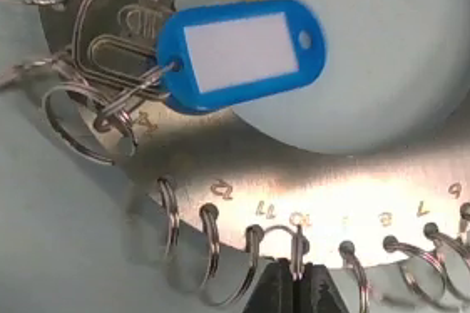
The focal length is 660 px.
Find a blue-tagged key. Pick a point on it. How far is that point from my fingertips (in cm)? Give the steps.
Where the fingertips would meet: pixel (297, 282), depth ≈ 14.9 cm
Blue-tagged key: pixel (226, 56), depth ≈ 15.0 cm
Ahead = object depth - fingertip depth = 15.0 - 14.9 = 0.1 cm
Right of the fingertips ≈ -1.6 cm
Down from the fingertips ≈ -5.2 cm
Total distance = √(ahead² + right² + down²) = √(0.1² + (-1.6)² + (-5.2)²) = 5.4 cm
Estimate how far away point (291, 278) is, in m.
0.137
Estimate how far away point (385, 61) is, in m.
0.173
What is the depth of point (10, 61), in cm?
15.1
